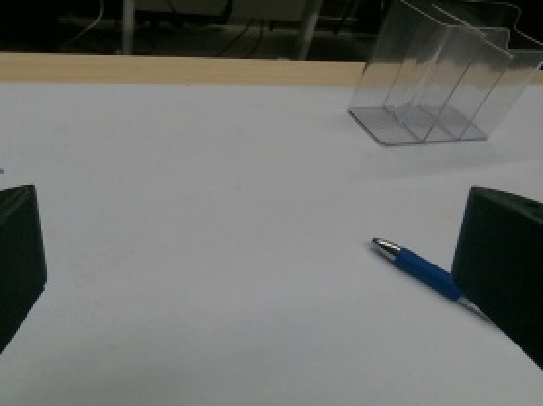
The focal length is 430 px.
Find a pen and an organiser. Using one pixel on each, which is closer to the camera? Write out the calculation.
Pen: pixel (405, 260), depth ≈ 24.4 cm
Organiser: pixel (454, 63), depth ≈ 31.6 cm
Compare the depths: 24.4 < 31.6
Answer: pen
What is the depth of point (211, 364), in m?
0.19
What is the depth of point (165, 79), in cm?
40.2
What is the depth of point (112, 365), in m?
0.18
